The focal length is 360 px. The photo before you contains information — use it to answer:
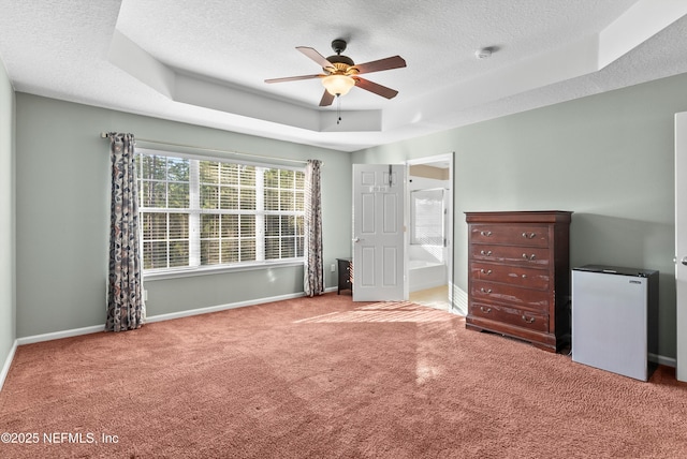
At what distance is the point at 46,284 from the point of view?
363 centimetres

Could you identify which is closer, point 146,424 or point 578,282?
point 146,424

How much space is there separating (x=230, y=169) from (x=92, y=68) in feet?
6.98

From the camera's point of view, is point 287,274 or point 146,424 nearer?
point 146,424

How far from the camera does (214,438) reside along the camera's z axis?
1997 mm

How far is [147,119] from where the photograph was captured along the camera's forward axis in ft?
13.9

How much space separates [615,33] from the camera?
8.87ft

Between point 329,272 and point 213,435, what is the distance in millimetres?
4103

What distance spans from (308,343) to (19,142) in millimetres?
3451

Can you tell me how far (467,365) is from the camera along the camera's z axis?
2986 millimetres

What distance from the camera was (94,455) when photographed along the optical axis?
186 cm

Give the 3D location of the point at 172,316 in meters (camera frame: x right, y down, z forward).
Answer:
(-2.12, 1.09, 4.42)

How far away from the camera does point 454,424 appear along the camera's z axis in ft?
6.95

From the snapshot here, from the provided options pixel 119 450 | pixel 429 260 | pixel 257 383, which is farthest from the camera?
pixel 429 260

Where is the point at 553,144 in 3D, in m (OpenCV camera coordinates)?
(2.22, -0.90, 3.76)

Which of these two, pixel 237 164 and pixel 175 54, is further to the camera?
pixel 237 164

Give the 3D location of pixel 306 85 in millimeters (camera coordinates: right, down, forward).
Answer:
(-415, -1617, 3988)

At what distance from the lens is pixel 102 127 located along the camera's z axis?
3.93 meters

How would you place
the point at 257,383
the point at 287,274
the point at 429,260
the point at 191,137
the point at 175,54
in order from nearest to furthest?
the point at 257,383
the point at 175,54
the point at 191,137
the point at 287,274
the point at 429,260

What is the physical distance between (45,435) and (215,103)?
322 centimetres

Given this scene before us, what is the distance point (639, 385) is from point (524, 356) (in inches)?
31.2

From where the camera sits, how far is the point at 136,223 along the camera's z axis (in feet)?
13.2

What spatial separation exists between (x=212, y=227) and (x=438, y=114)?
3.23 metres
